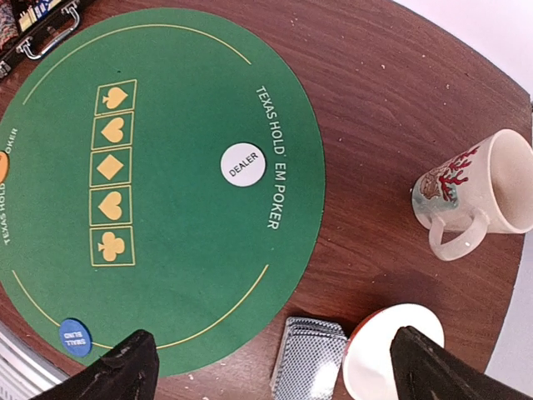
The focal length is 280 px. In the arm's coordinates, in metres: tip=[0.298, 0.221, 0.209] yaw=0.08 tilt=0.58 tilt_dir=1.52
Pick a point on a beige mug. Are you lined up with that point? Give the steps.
Beige mug: at (478, 195)
Spot straight below the gripper: (259, 283)
Offset right in the picture: about 0.179 m
Offset up in the picture: about 0.071 m
Picture right, in the arm's axes = (cos(yaw), sin(yaw)) = (cos(0.08), sin(0.08)) = (0.997, 0.080)
Picture up, in the arm's axes = (-sin(yaw), cos(yaw)) = (-0.080, 0.997)
Move = offset right * picture right + offset up * picture up = 0.179 * (0.997, 0.080) + 0.071 * (-0.080, 0.997) = (0.173, 0.085) m
Goal = tip + move = (0.298, 0.221) + (0.173, 0.085) = (0.471, 0.306) m
Length of the move = sqrt(0.173^2 + 0.085^2) = 0.193 m
Lined up (within 0.02 m)? 0.193 >= 0.02, so no
